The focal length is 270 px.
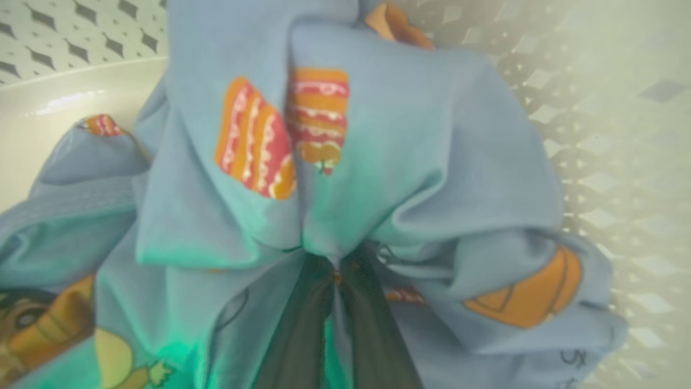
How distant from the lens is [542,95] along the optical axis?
0.162 meters
